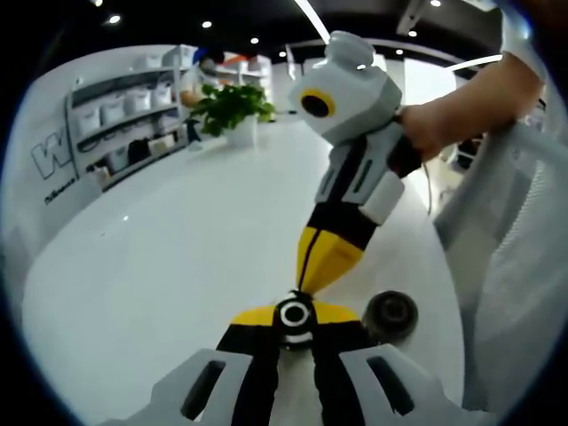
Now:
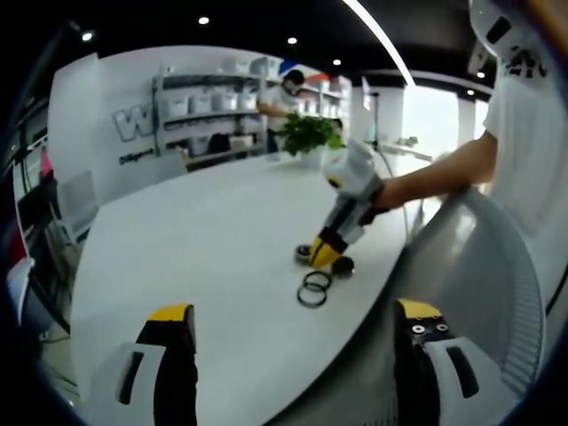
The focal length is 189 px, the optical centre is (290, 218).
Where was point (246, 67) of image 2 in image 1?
[158, 61]
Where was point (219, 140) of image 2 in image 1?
[138, 147]
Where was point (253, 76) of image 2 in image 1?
[166, 69]
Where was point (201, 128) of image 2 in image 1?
[117, 139]
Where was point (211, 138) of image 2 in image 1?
[129, 148]
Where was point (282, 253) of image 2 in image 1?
hidden
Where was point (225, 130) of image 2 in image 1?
[143, 134]
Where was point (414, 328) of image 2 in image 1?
on the gripper
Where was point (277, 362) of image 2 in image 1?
out of view
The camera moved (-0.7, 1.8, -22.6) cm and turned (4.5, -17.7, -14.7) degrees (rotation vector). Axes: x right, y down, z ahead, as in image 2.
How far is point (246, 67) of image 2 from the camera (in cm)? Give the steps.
In image 1: (158, 61)
Lens distortion: too large to triangulate
Depth by eye ≈ 191.7 cm
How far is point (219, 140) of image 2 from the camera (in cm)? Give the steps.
In image 1: (138, 147)
Lens distortion: too large to triangulate
Depth by eye ≈ 215.5 cm
